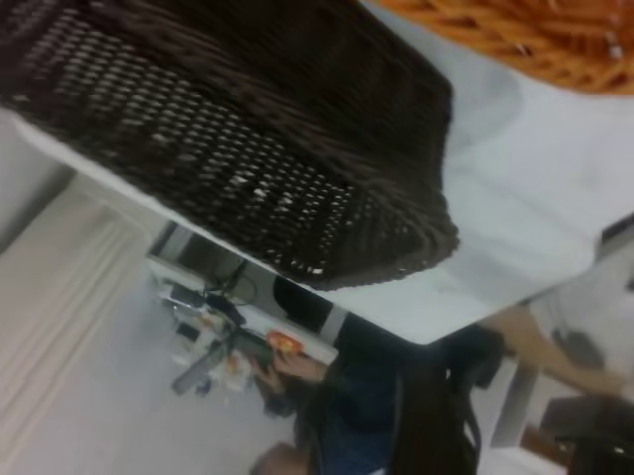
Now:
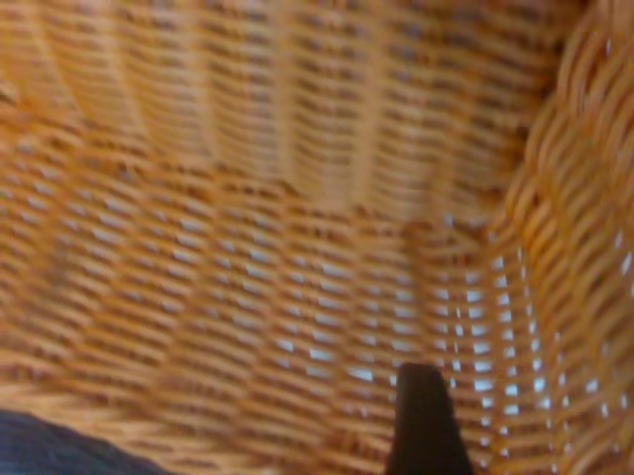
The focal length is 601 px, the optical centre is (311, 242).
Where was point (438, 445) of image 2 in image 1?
on the gripper
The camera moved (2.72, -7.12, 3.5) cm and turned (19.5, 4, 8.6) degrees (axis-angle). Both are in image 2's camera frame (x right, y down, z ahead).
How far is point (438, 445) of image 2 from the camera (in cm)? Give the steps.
Same point in image 1: it moves with the camera, so can't triangulate
Estimated depth ≈ 9.1 cm
